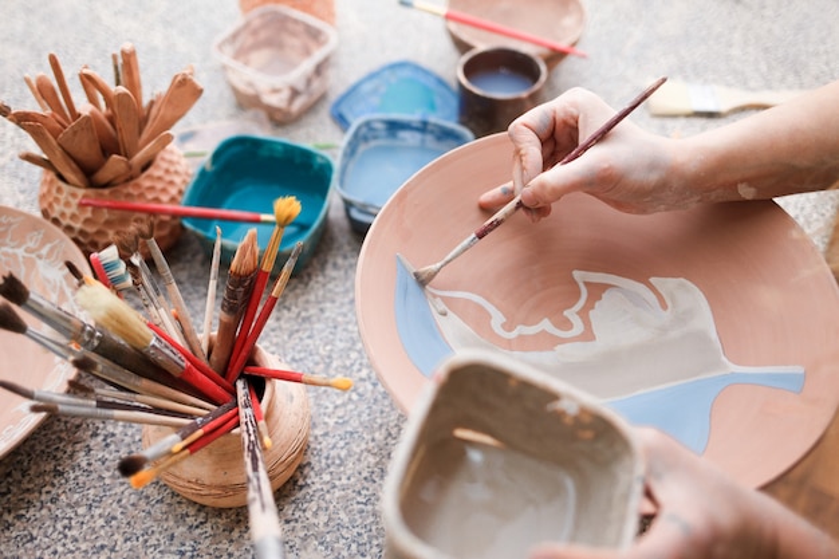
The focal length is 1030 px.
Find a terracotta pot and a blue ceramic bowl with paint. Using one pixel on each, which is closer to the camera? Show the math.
Terracotta pot: pixel (227, 451), depth ≈ 57.6 cm
Blue ceramic bowl with paint: pixel (259, 191), depth ≈ 78.6 cm
Depths: 57.6 < 78.6
Answer: terracotta pot
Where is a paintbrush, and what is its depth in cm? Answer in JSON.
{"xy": [516, 199], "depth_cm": 59.4}
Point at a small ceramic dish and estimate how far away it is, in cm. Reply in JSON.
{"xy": [508, 465], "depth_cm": 49.6}
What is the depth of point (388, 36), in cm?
92.9
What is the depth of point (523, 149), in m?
0.606
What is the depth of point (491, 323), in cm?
59.9
